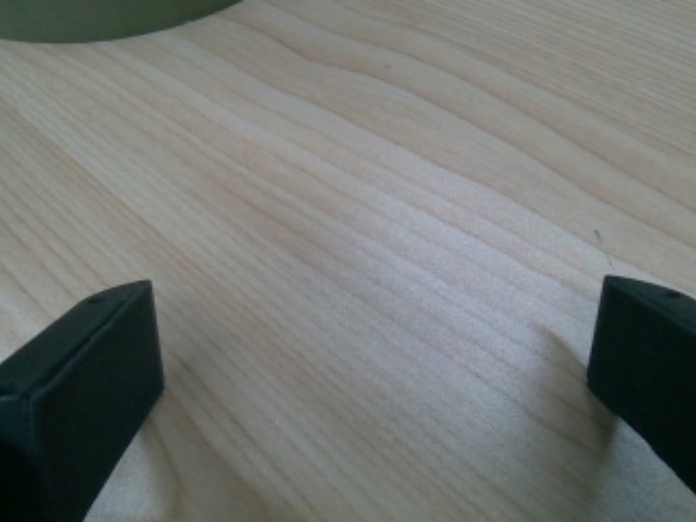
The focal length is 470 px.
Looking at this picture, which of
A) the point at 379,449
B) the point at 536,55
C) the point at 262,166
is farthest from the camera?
the point at 536,55

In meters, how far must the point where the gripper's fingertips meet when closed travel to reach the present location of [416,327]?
0.016

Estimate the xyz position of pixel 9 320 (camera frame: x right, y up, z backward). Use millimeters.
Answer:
(-75, -13, -101)

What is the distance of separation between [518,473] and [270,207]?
0.079m

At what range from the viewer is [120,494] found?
0.085 metres

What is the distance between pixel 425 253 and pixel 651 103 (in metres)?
0.085

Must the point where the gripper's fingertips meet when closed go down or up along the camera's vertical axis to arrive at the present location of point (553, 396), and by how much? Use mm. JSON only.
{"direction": "down", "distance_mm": 21}

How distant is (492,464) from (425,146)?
0.259 feet

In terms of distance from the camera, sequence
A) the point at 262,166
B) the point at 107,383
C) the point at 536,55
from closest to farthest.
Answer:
1. the point at 107,383
2. the point at 262,166
3. the point at 536,55

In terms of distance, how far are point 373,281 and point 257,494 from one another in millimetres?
50

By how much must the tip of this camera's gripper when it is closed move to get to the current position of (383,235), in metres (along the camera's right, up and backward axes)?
(0.004, 0.013, -0.002)

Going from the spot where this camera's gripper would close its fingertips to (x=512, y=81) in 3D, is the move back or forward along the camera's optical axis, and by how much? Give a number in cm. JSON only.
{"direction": "forward", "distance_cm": 2.8}

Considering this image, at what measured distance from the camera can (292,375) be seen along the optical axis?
9.7 centimetres

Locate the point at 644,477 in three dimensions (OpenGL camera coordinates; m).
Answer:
(0.056, -0.041, -0.090)

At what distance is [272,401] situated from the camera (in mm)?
95

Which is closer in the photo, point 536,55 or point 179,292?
point 179,292

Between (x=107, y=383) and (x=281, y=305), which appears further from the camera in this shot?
(x=281, y=305)

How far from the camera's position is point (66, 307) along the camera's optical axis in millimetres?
103

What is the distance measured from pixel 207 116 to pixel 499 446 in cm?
11.0

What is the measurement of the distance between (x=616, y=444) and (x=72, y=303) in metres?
0.117

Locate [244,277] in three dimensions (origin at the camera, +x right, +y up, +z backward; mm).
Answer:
(-24, -4, -108)

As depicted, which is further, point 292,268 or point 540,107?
point 540,107

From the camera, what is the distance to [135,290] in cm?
7.6

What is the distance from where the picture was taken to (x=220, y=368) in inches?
3.84

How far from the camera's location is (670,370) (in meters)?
0.068

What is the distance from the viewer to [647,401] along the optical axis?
73 mm

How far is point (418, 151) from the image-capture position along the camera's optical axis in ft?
0.417
